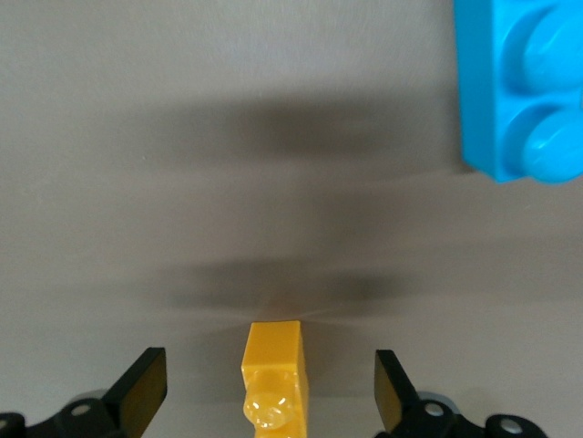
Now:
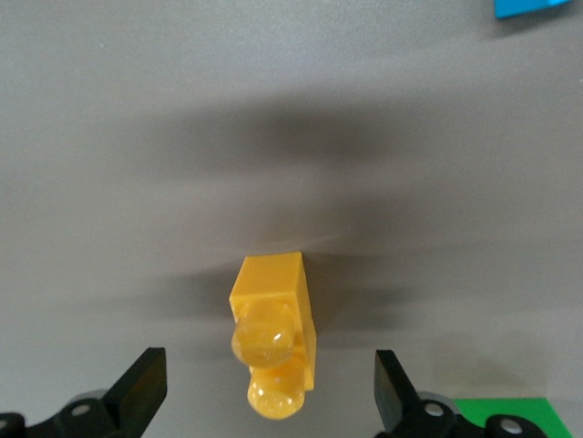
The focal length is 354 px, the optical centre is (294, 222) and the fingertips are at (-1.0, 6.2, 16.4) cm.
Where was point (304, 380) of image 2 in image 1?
[300, 434]
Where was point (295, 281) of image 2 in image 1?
[295, 353]
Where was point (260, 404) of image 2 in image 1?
out of view
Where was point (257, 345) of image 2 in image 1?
[264, 410]
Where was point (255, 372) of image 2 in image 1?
[260, 429]
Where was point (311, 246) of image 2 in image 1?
[307, 317]
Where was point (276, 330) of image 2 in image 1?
[279, 398]
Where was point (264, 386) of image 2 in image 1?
out of view
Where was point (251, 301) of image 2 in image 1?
[258, 371]
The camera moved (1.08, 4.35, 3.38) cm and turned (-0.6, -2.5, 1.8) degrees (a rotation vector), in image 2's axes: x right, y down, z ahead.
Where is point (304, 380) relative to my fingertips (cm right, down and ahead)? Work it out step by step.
In image 1: (300, 434)
Lens distortion: small
Without the rotation = (300, 434) rotated by (0.6, 2.5, -1.8) degrees = (322, 429)
Shift in y = 429 - 380 = 49 px
Pixels from centre = 429 - 222 = 207 px
Depth = (focal length * move down - pixels from centre * move ahead) / shift = (354 * 4.35 - 207 * 3.38) / 49 = (1539.9 - 699.66) / 49 = 840.24 / 49 = 17.1 cm
Right of the camera = (x - centre x) * depth / focal length = (304 - 294) * 17.1 / 354 = 0.5 cm
Down from the camera = (y - centre y) * depth / focal length = (380 - 222) * 17.1 / 354 = 7.6 cm
From the fingertips = (right, down, depth) - fingertips = (0.5, 7.6, 17.1) - (-1.0, 6.2, 16.4) = (1.5, 1.4, 0.7) cm
Would the fingertips close on that exact spot? maybe
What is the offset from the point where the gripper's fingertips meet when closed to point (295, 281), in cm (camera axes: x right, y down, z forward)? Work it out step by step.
In image 1: (295, 353)
Lens distortion: small
Without the rotation = (295, 353) rotated by (0.6, 2.5, -1.8) degrees = (314, 349)
Shift in y = 349 - 281 = 68 px
Pixels from centre = 349 - 222 = 127 px
Depth = (focal length * move down - pixels from centre * move ahead) / shift = (354 * 4.35 - 127 * 3.38) / 68 = (1539.9 - 429.26) / 68 = 1110.64 / 68 = 16.3 cm
Right of the camera = (x - centre x) * depth / focal length = (295 - 294) * 16.3 / 354 = 0.0 cm
Down from the camera = (y - centre y) * depth / focal length = (281 - 222) * 16.3 / 354 = 2.7 cm
From the fingertips = (right, down, depth) - fingertips = (0.0, 2.7, 16.3) - (-1.0, 6.2, 16.4) = (1.0, -3.5, -0.1) cm
Would the fingertips close on that exact spot? no
